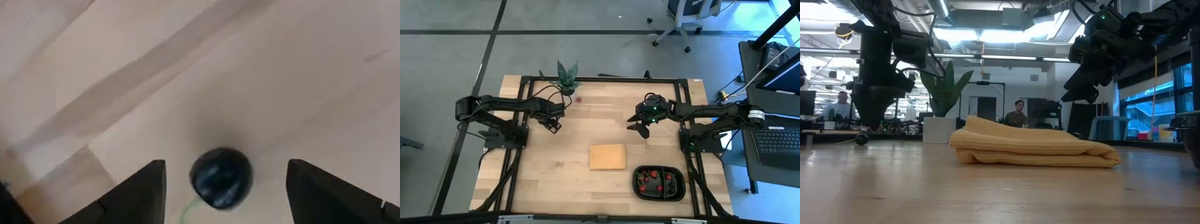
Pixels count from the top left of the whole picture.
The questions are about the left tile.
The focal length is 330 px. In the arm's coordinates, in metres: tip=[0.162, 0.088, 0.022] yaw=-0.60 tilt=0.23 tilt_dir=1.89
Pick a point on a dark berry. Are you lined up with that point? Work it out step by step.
Dark berry: at (220, 180)
Spot straight below the gripper: (224, 151)
Gap right in the picture: about -0.002 m
Gap up in the picture: about -0.010 m
Picture right, in the arm's axes = (cos(yaw), sin(yaw)) = (cos(-0.60), sin(-0.60)) = (0.825, -0.565)
Picture up, in the arm's axes = (-sin(yaw), cos(yaw)) = (0.565, 0.825)
Move = gap right * picture right + gap up * picture up = -0.002 * (0.825, -0.565) + (-0.010) * (0.565, 0.825) = (-0.007, -0.007) m
Target = tip + move = (0.162, 0.088) + (-0.007, -0.007) = (0.155, 0.081) m
Length of the move = sqrt((-0.007)^2 + (-0.007)^2) = 0.010 m
Lined up (within 0.02 m)? 0.010 < 0.02, so yes
